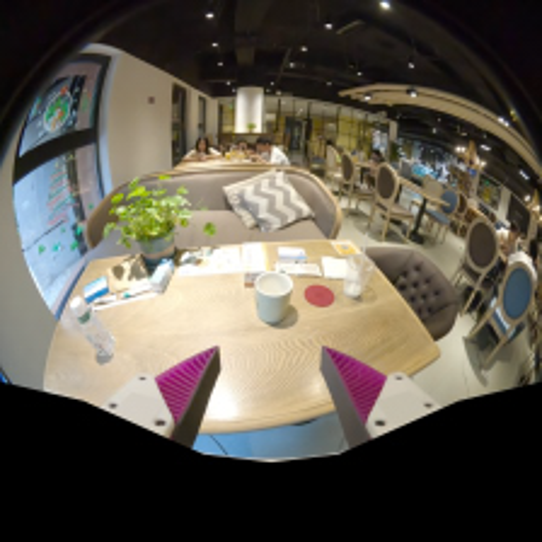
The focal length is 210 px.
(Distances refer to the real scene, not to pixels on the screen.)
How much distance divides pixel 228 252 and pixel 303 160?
583.5 cm

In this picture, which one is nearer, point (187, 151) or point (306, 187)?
point (306, 187)

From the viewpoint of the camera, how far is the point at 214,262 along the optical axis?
0.688 metres

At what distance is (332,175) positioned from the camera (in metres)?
3.468

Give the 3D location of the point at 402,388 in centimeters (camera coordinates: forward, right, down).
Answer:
(8.0, 6.8, 6.1)

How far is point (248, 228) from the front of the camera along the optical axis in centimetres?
136.4

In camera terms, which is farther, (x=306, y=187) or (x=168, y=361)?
(x=306, y=187)

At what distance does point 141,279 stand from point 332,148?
12.868 feet

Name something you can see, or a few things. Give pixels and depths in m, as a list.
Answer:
- round light wooden table (243, 339): 0.461 m
- green potted plant (151, 218): 0.538 m
- grey-white cup (274, 296): 0.444 m
- striped cushion (269, 199): 1.358 m

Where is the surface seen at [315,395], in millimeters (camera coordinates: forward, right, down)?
(357, 87, 246)

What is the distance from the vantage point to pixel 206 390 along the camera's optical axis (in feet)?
0.361

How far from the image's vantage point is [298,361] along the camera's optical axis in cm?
42.3

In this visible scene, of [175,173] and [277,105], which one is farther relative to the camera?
[277,105]

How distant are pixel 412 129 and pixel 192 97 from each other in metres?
6.273

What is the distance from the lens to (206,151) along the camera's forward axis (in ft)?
9.012

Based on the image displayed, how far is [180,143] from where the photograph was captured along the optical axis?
359.6cm

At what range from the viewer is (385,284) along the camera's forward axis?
64.6cm

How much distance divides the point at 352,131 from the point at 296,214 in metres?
5.850
